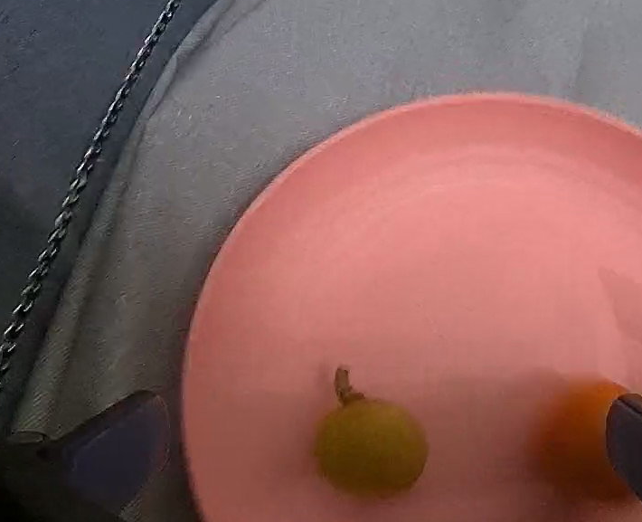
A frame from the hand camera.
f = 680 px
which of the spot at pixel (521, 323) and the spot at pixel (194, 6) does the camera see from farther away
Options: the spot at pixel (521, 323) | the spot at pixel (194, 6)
the spot at pixel (194, 6)
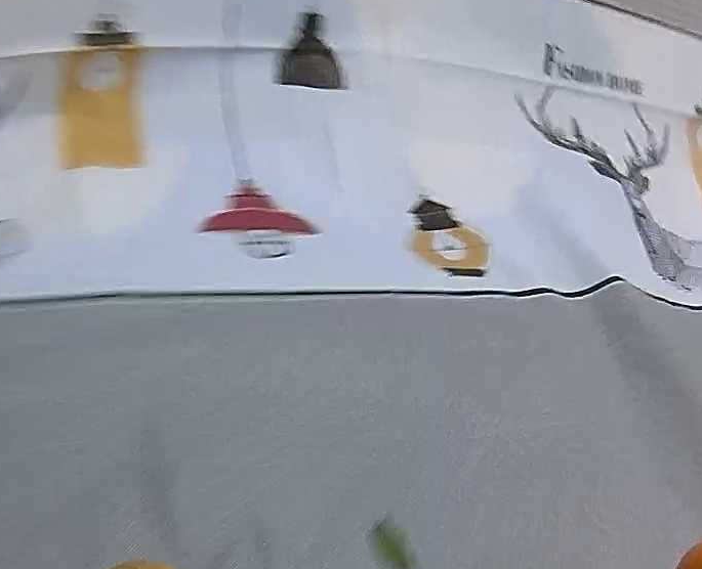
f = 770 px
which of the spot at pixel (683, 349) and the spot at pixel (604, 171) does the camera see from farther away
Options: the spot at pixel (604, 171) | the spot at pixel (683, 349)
the spot at pixel (604, 171)
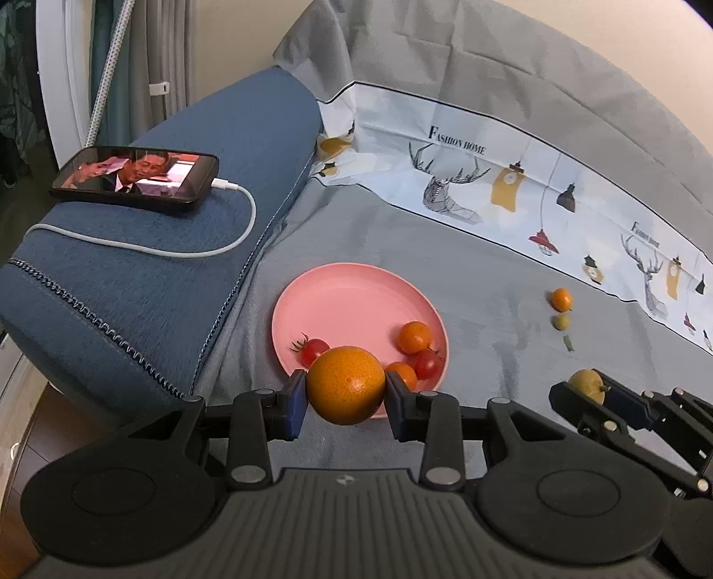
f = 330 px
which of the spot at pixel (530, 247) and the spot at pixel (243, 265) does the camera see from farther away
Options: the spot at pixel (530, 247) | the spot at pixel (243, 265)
the spot at pixel (530, 247)
